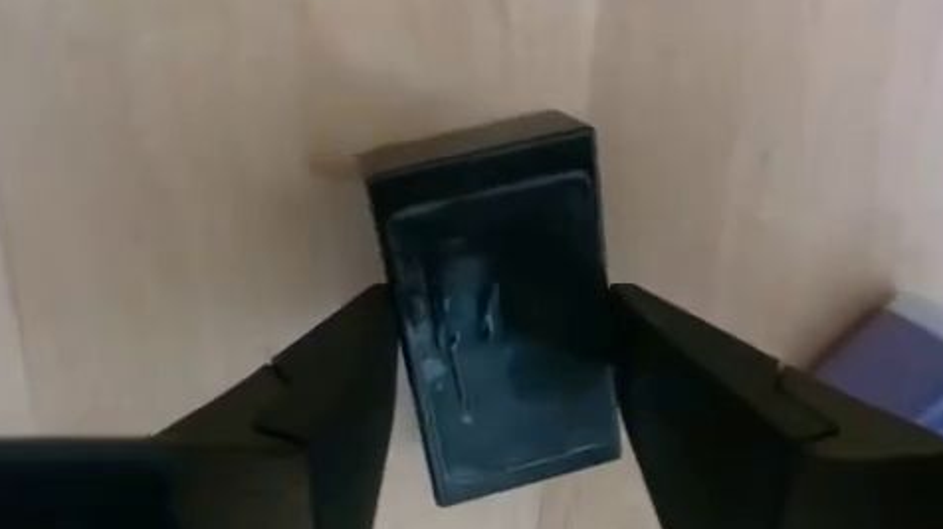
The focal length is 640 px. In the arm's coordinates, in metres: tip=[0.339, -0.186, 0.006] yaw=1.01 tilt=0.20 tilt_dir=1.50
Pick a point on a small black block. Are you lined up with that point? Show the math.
Small black block: at (496, 300)
Spot straight below the gripper: (500, 309)
Offset right in the picture ≈ -0.002 m
Offset up in the picture ≈ 0.006 m
Picture right, in the arm's axes = (cos(yaw), sin(yaw)) = (cos(1.01), sin(1.01)) = (0.532, 0.847)
Picture up, in the arm's axes = (-sin(yaw), cos(yaw)) = (-0.847, 0.532)
Move = offset right * picture right + offset up * picture up = -0.002 * (0.532, 0.847) + 0.006 * (-0.847, 0.532) = (-0.006, 0.001) m
Goal = tip + move = (0.339, -0.186) + (-0.006, 0.001) = (0.333, -0.185) m
Distance to move = sqrt((-0.006)^2 + 0.001^2) = 0.006 m
Lined up (within 0.02 m)? 0.006 < 0.02, so yes
